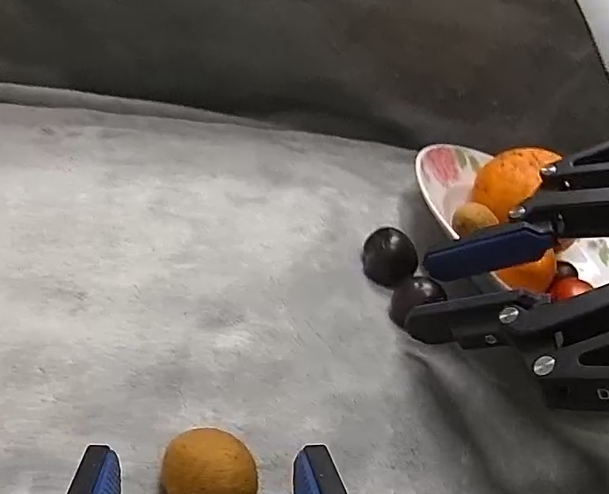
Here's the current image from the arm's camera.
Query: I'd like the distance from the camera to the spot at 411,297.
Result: Maybe 0.226 meters.
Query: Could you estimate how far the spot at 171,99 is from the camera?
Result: About 0.318 meters.
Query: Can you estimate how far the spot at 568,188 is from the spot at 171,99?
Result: Close to 0.229 meters.
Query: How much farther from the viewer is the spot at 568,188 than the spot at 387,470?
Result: The spot at 568,188 is 0.045 meters farther back.
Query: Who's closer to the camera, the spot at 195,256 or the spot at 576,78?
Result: Closer: the spot at 195,256
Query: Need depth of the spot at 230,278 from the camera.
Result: I'd say 0.215 meters.
